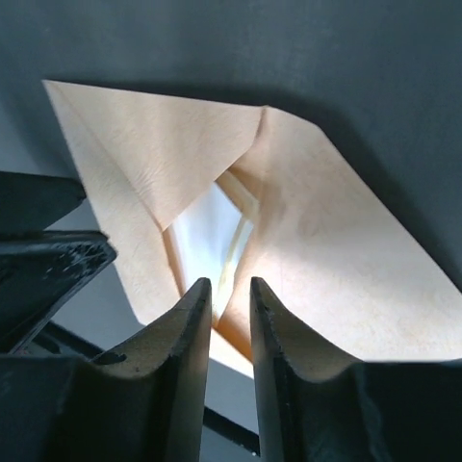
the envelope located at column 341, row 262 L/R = Right.
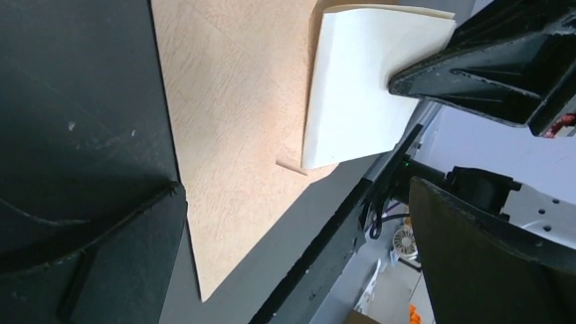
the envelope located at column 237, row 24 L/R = Left.
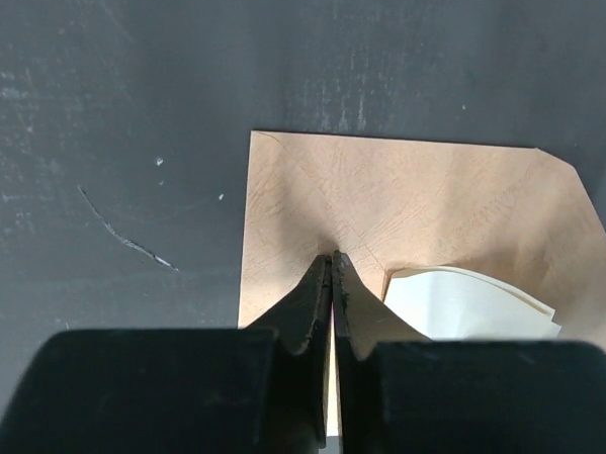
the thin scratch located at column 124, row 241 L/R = Left.
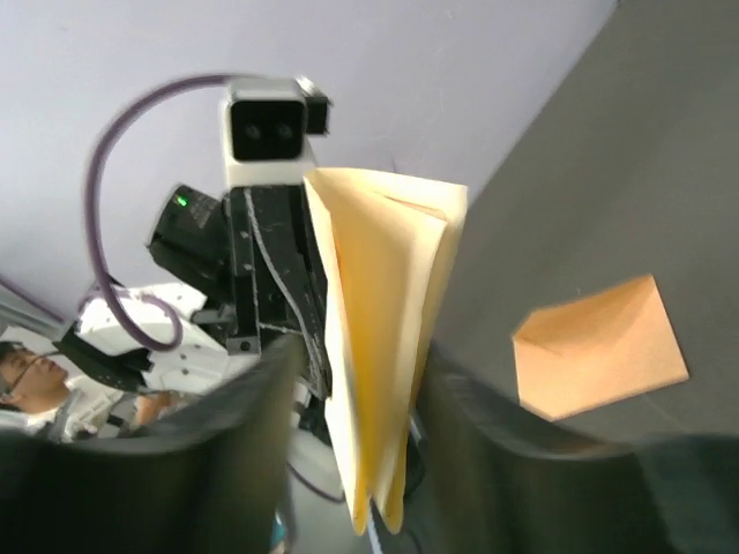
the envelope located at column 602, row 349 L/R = Right.
